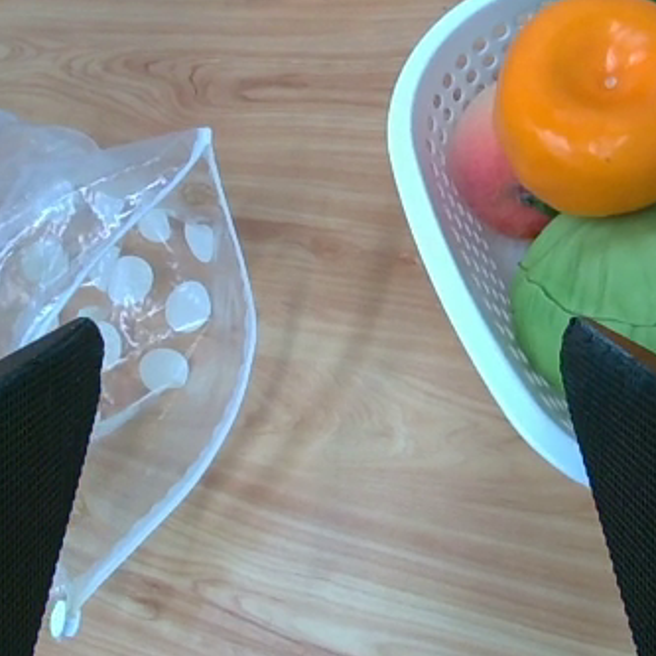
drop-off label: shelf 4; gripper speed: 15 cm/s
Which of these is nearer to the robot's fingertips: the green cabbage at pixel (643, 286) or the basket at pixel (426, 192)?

the green cabbage

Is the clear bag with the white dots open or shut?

The bag is open, with its mouth spread apart.

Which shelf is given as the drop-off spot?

Shelf 4.

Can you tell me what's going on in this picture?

Seen between two dark gripper fingers, a clear bag with white dots lies on a wood-grain surface beside a white basket holding orange, red and green produce-like items.

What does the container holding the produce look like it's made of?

It looks like it's made of white plastic.

